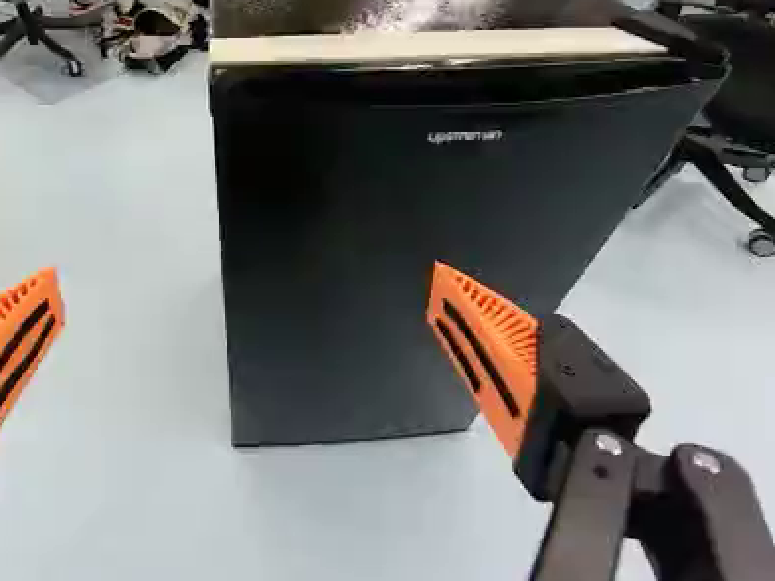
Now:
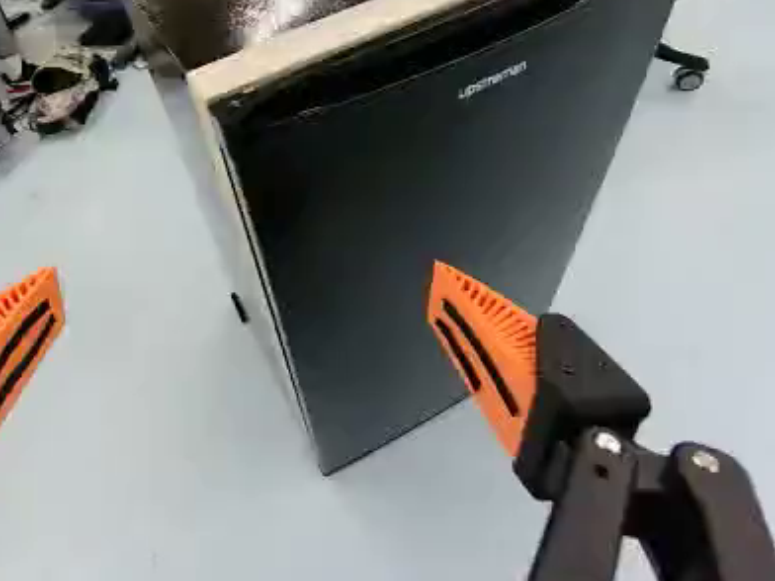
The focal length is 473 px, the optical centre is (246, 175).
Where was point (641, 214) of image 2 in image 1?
[646, 351]
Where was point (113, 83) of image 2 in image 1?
[204, 45]
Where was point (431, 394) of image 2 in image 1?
[354, 417]
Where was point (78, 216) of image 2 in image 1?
[127, 148]
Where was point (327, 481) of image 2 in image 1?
[234, 451]
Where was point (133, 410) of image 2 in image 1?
[102, 323]
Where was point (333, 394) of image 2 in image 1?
[258, 368]
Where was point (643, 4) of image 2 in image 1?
[648, 124]
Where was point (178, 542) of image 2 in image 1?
[92, 442]
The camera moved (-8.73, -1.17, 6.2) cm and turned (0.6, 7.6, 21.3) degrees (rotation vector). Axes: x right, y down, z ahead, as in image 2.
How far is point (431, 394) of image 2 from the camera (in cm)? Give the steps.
In image 1: (354, 417)
Lens distortion: small
With the camera's turn undone = (354, 417) rotated by (-0.6, -7.6, -21.3) degrees = (370, 372)
Parallax in x = 370 − 431 = -61 px
Pixels from centre = 370 − 246 = 124 px
Depth = (focal length × move right − pixels from centre × move ahead) ÷ parallax = (473 × (-8.73) − 124 × 6.2) ÷ (-61) = (-4129.29 − 768.8) ÷ (-61) = -4898.09 ÷ (-61) = 80.3 cm
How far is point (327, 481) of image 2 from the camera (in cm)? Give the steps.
In image 1: (234, 451)
Lens distortion: small
With the camera's turn undone = (234, 451) rotated by (-0.6, -7.6, -21.3) degrees = (275, 454)
Parallax in x = 275 − 327 = -52 px
Pixels from centre = 275 − 246 = 29 px
Depth = (focal length × move right − pixels from centre × move ahead) ÷ parallax = (473 × (-8.73) − 29 × 6.2) ÷ (-52) = (-4129.29 − 179.8) ÷ (-52) = -4309.09 ÷ (-52) = 82.9 cm
